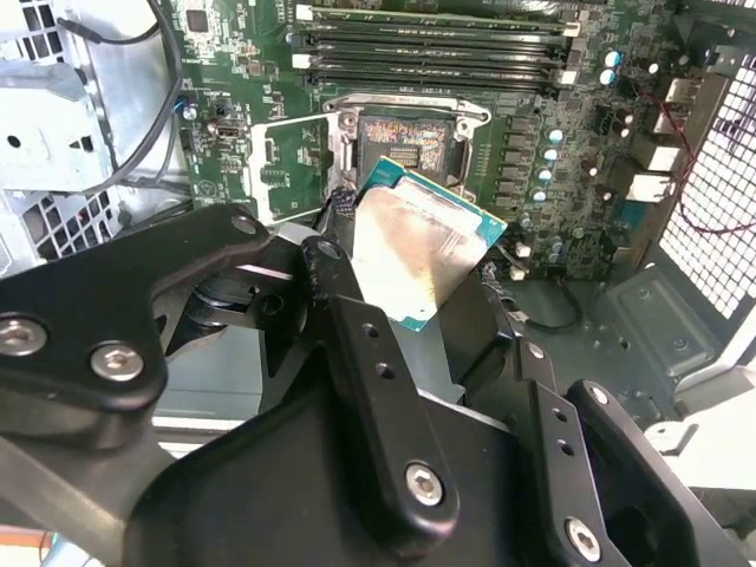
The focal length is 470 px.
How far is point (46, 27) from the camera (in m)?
0.259
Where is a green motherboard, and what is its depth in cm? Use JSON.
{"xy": [487, 95], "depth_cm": 27.9}
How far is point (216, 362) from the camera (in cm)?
27.4
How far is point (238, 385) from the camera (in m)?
0.256
